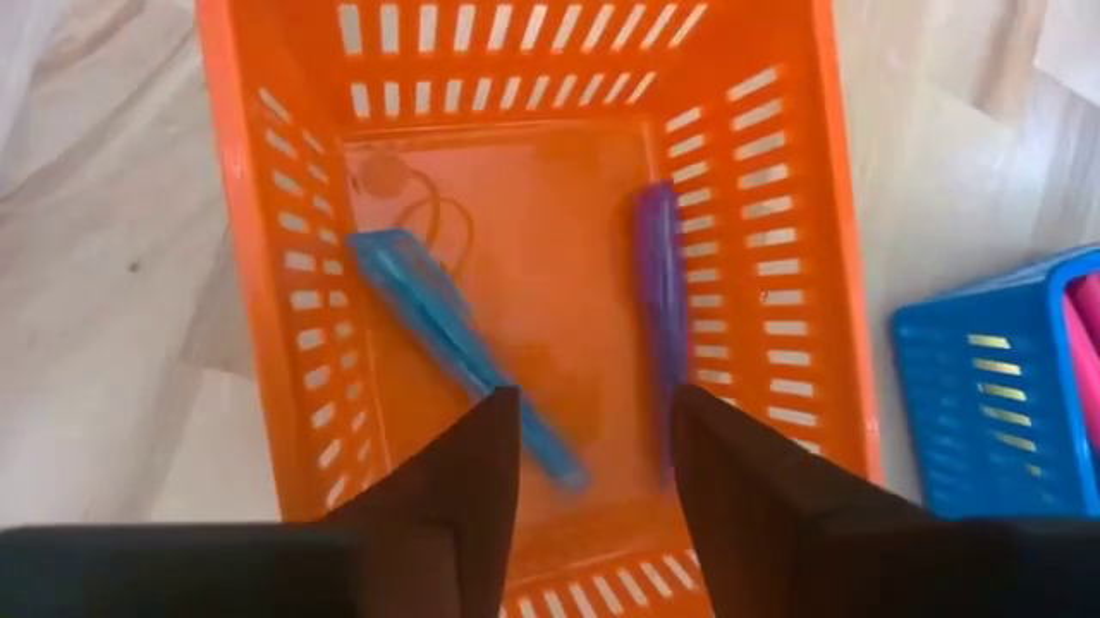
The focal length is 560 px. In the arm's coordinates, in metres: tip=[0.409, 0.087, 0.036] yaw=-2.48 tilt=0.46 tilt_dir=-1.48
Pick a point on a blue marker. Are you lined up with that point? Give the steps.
Blue marker: pixel (458, 351)
Spot straight below the gripper: (546, 383)
Offset right in the image ≈ -0.025 m
Offset up in the image ≈ 0.009 m
Image right, in the arm's axes = (cos(yaw), sin(yaw)) = (cos(-2.48), sin(-2.48)) = (-0.789, -0.614)
Image up, in the arm's axes = (-sin(yaw), cos(yaw)) = (0.614, -0.789)
Move = offset right · image right + offset up · image up = -0.025 · (-0.789, -0.614) + 0.009 · (0.614, -0.789) = (0.025, 0.008) m
New position = tip + move = (0.409, 0.087) + (0.025, 0.008) = (0.434, 0.095) m
Length of the move = √(0.025² + 0.008²) = 0.026 m
Lined up (within 0.02 m)? 0.026 ≥ 0.02, so no
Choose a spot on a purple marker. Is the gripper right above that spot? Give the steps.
Purple marker: pixel (659, 309)
Spot straight below the gripper: (546, 383)
Offset right in the image ≈ 0.032 m
Offset up in the image ≈ 0.020 m
Image right, in the arm's axes = (cos(yaw), sin(yaw)) = (cos(-2.48), sin(-2.48)) = (-0.789, -0.614)
Image up, in the arm's axes = (-sin(yaw), cos(yaw)) = (0.614, -0.789)
Move = offset right · image right + offset up · image up = 0.032 · (-0.789, -0.614) + 0.020 · (0.614, -0.789) = (-0.013, -0.035) m
New position = tip + move = (0.409, 0.087) + (-0.013, -0.035) = (0.396, 0.052) m
Length of the move = √((-0.013)² + (-0.035)²) = 0.037 m
Lined up (within 0.02 m)? 0.037 ≥ 0.02, so no
